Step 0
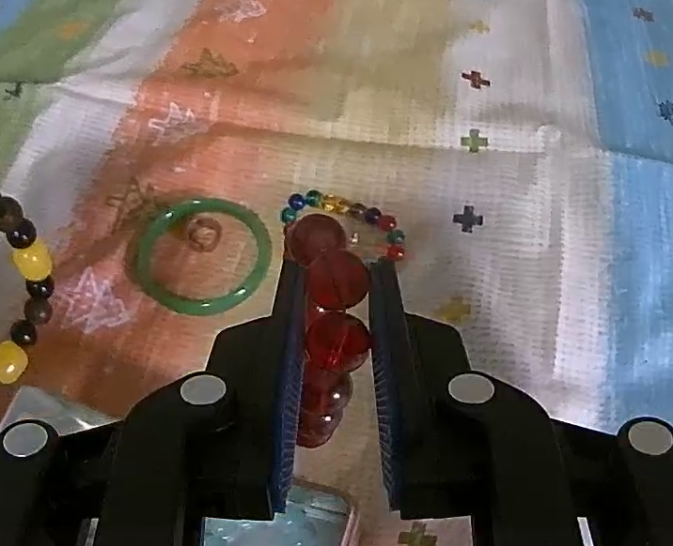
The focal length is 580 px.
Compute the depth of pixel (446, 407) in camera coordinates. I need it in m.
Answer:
0.082 m
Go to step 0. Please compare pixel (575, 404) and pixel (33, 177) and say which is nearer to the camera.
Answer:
Pixel (575, 404)
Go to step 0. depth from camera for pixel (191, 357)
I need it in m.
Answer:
0.288 m
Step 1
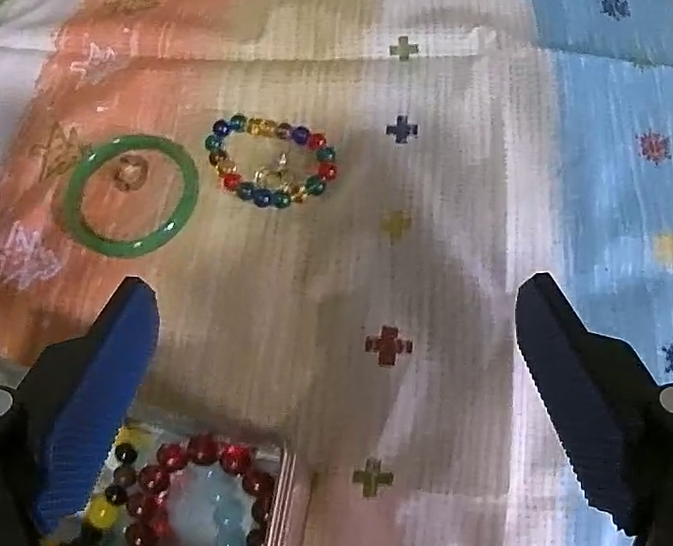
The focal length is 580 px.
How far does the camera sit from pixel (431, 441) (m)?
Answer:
0.227 m
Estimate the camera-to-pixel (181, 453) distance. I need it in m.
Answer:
0.229 m
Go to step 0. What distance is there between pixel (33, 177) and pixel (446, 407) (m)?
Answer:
0.349 m
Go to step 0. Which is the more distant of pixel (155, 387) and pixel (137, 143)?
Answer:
Pixel (137, 143)
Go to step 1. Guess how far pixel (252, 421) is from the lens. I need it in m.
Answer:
0.244 m
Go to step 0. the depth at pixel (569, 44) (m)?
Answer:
0.378 m
